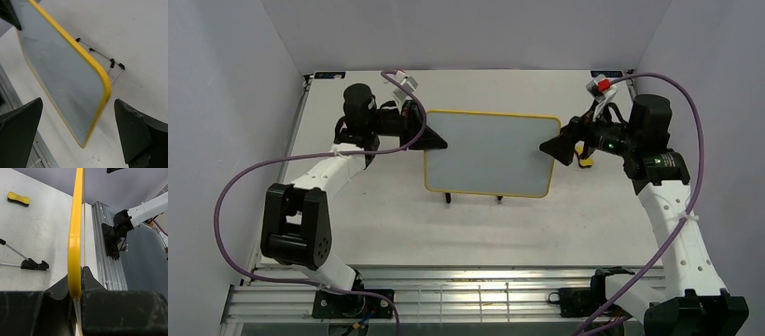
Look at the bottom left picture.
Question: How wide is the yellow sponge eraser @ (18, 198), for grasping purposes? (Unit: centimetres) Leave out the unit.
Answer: 3.3

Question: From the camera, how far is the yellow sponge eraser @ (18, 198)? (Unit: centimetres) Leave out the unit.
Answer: 49.1

